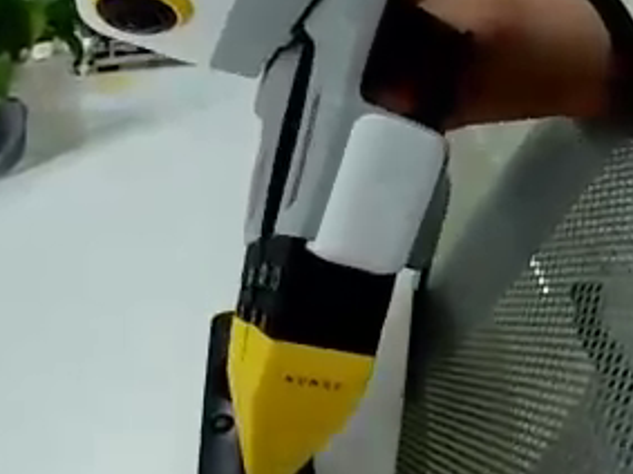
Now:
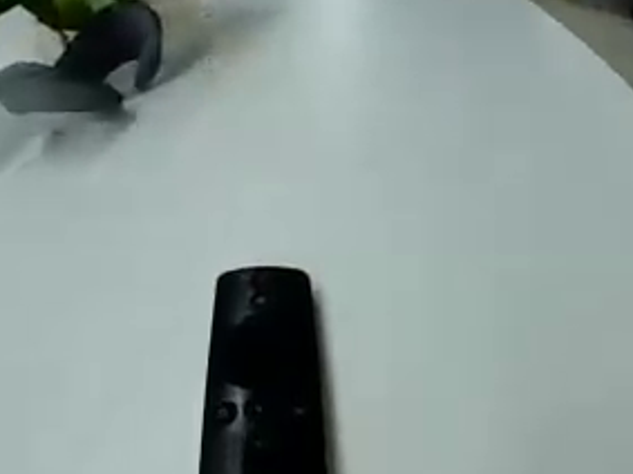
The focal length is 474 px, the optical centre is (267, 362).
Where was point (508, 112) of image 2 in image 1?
[211, 213]
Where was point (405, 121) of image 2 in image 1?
[110, 220]
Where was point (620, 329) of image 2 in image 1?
[94, 391]
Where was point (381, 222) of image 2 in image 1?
[7, 294]
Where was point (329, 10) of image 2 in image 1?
[192, 122]
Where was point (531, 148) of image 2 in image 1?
[189, 243]
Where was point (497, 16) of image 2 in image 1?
hidden
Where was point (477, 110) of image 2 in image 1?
[182, 212]
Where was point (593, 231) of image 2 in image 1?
[162, 311]
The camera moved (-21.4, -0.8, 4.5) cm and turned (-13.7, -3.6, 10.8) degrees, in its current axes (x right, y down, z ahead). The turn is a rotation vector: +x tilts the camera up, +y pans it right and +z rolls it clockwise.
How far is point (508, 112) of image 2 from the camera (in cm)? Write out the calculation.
Same point in image 1: (211, 213)
Lens distortion: too large to triangulate
Depth by eye ≈ 26.0 cm
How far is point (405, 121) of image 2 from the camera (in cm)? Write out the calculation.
Same point in image 1: (110, 220)
Lens distortion: too large to triangulate
Depth by eye ≈ 26.6 cm
